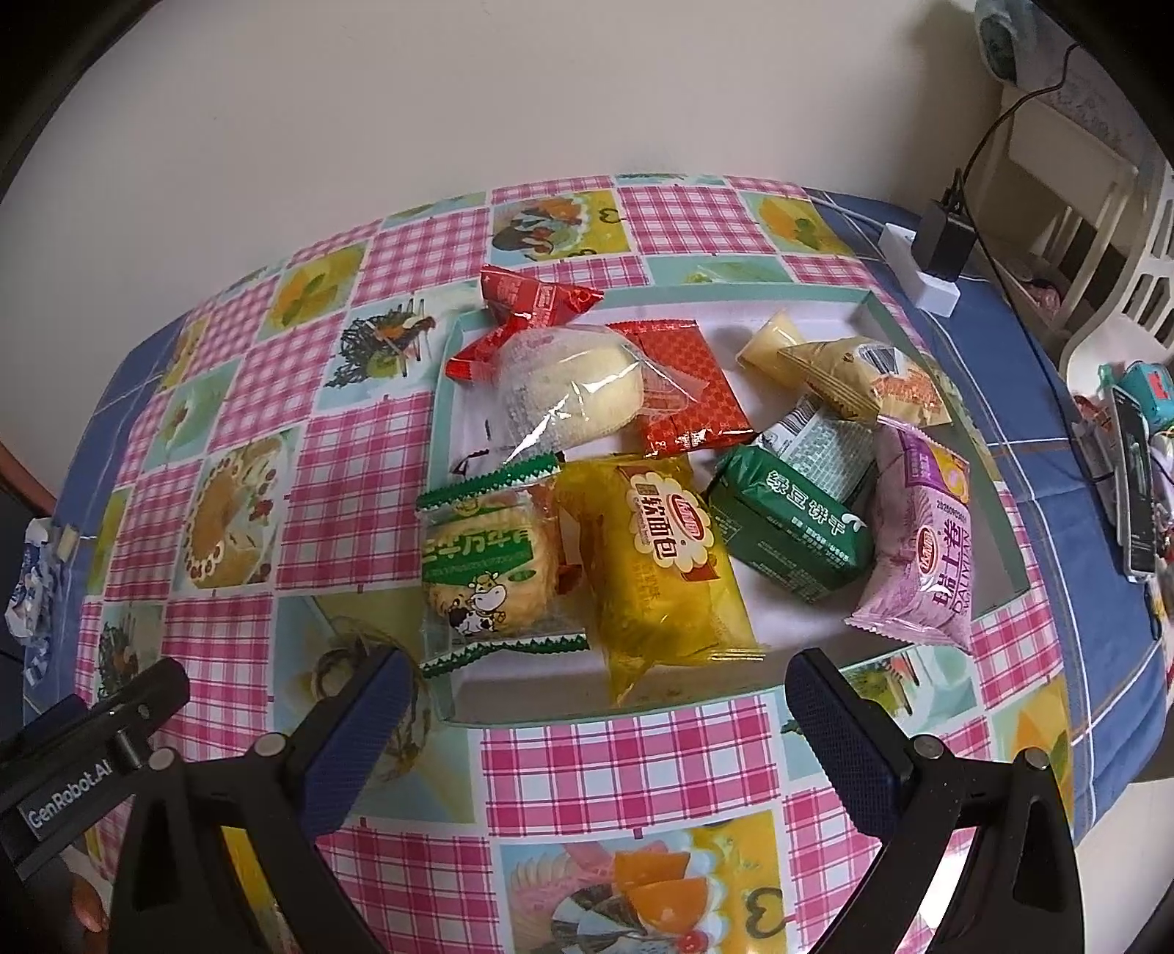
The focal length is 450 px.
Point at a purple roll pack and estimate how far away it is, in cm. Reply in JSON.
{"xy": [921, 547], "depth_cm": 13.5}
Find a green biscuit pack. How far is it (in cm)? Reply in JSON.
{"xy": [792, 524], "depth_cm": 16.0}
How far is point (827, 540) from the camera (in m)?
0.157
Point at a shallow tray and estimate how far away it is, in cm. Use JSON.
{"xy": [877, 311], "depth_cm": 24.9}
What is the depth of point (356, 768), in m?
0.072
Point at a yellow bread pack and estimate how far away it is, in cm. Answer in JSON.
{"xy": [663, 568], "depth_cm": 15.1}
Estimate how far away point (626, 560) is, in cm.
15.6
